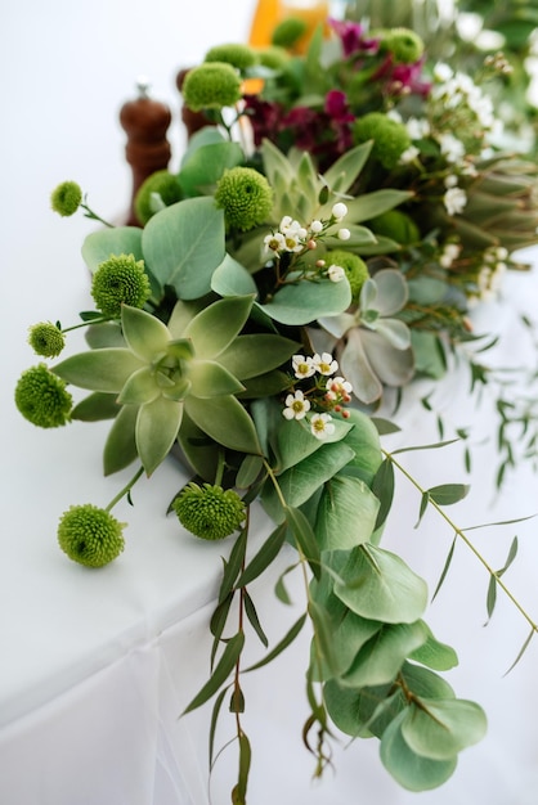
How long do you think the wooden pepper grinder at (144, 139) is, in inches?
4.1
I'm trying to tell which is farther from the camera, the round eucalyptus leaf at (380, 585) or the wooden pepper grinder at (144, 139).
wooden pepper grinder
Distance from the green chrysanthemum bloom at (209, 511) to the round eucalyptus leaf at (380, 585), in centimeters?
9.7
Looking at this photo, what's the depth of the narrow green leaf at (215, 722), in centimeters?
53.5
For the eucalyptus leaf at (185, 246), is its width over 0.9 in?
Yes.
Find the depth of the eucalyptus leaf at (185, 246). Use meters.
0.634
